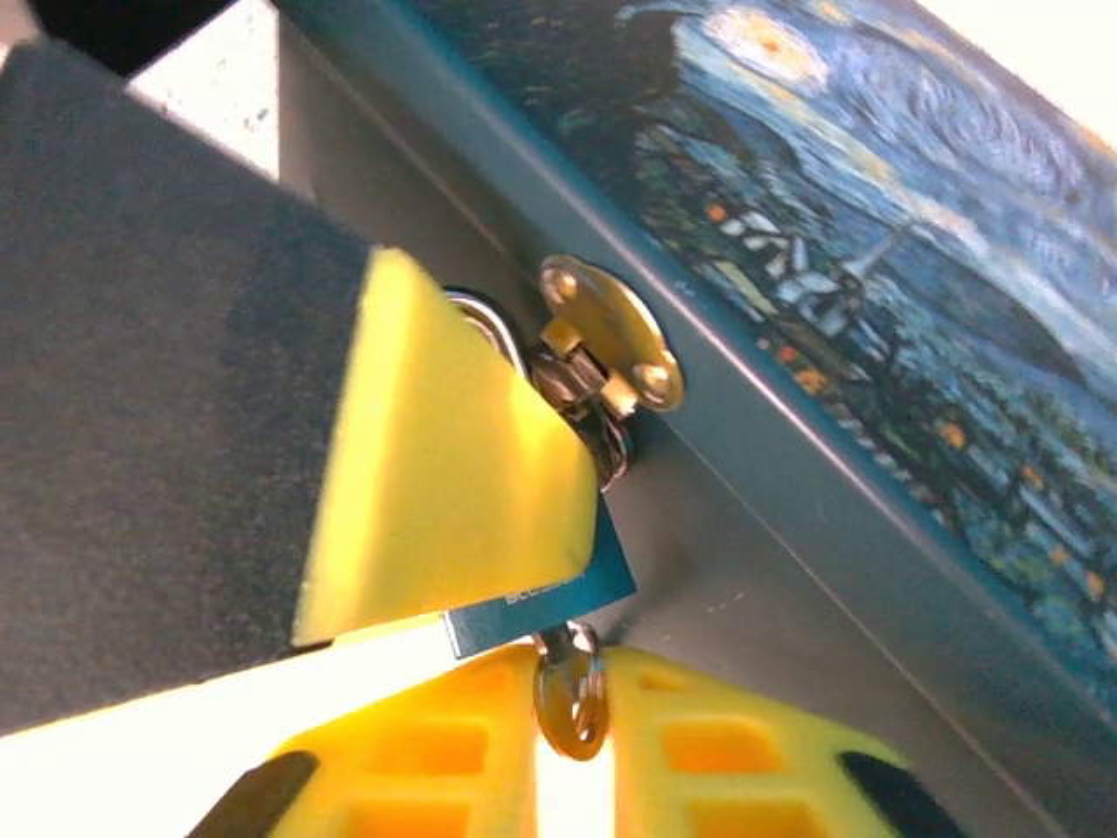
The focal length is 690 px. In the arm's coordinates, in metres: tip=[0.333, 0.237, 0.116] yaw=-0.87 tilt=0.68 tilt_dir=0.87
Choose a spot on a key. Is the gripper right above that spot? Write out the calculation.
Key: at (569, 700)
Going straight down, the gripper lands at: (571, 679)
Gap right in the picture ≈ 0.001 m
Gap up in the picture ≈ -0.001 m
Picture right, in the arm's axes = (cos(yaw), sin(yaw)) = (cos(-0.87), sin(-0.87)) = (0.645, -0.764)
Picture up, in the arm's axes = (-sin(yaw), cos(yaw)) = (0.764, 0.645)
Move = gap right × picture right + gap up × picture up = 0.001 × (0.645, -0.764) + (-0.001) × (0.764, 0.645) = (0.000, -0.001) m
New position = tip + move = (0.333, 0.237) + (0.000, -0.001) = (0.333, 0.236) m
Distance to move = √(0.000² + (-0.001)²) = 0.001 m
Lined up (within 0.02 m)? 0.001 < 0.02, so yes
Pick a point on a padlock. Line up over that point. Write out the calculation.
Padlock: at (524, 610)
Going straight down, the gripper lands at: (571, 679)
Gap right in the picture ≈ -0.004 m
Gap up in the picture ≈ 0.010 m
Picture right, in the arm's axes = (cos(yaw), sin(yaw)) = (cos(-0.87), sin(-0.87)) = (0.645, -0.764)
Picture up, in the arm's axes = (-sin(yaw), cos(yaw)) = (0.764, 0.645)
Move = gap right × picture right + gap up × picture up = -0.004 × (0.645, -0.764) + 0.010 × (0.764, 0.645) = (0.005, 0.010) m
New position = tip + move = (0.333, 0.237) + (0.005, 0.010) = (0.338, 0.247) m
Distance to move = √(0.005² + 0.010²) = 0.011 m
Lined up before moving (within 0.02 m)? 0.011 < 0.02, so yes
